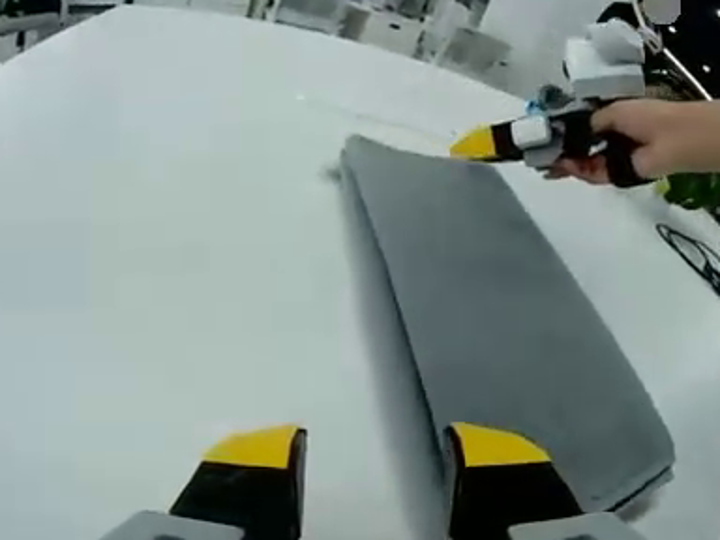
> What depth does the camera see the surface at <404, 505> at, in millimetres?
152 millimetres
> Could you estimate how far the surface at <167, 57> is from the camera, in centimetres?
47 centimetres
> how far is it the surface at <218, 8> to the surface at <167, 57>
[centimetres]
226 centimetres
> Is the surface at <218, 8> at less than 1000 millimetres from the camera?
Nope
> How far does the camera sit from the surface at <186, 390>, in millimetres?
161 millimetres
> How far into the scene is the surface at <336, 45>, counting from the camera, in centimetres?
84 centimetres
